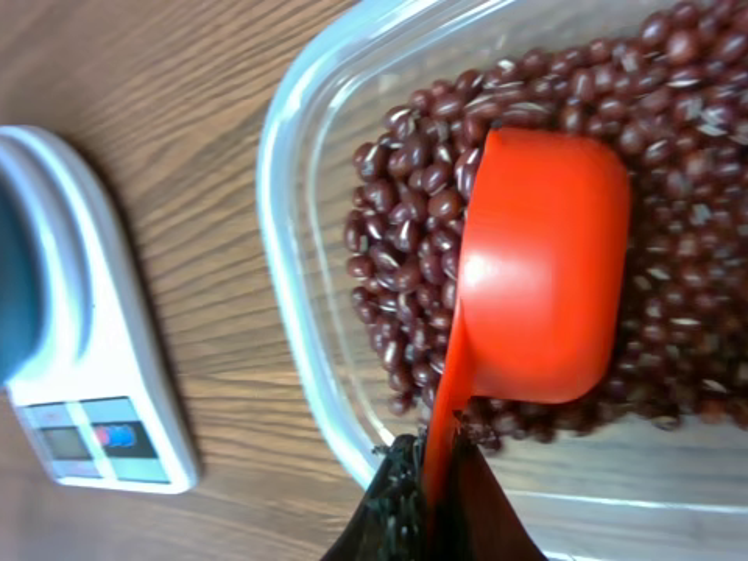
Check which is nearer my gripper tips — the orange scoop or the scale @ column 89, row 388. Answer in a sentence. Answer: It would be the orange scoop.
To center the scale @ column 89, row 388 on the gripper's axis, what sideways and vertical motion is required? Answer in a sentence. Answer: Move 8.1 inches to the left and 4.1 inches down.
